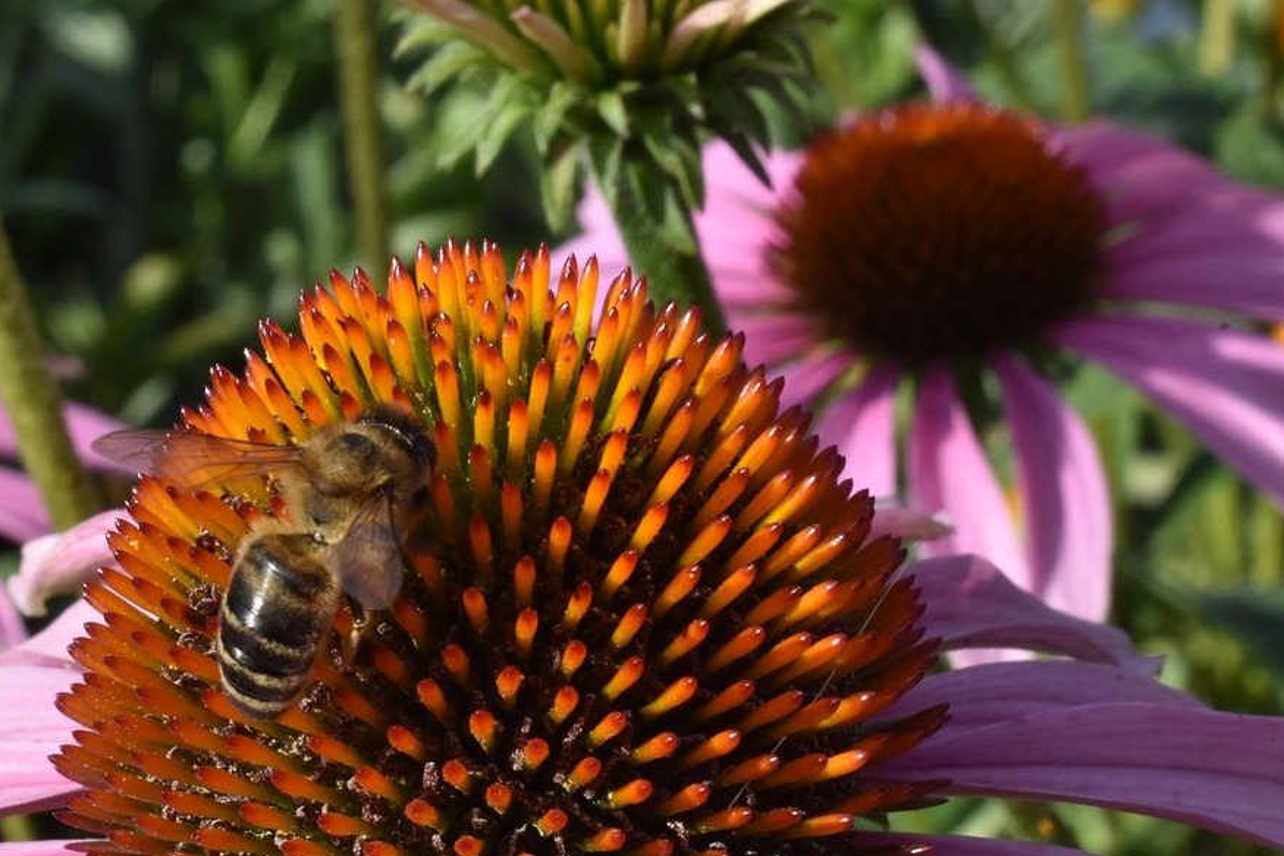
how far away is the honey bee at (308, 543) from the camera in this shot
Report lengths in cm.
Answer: Roughly 11.9 centimetres.
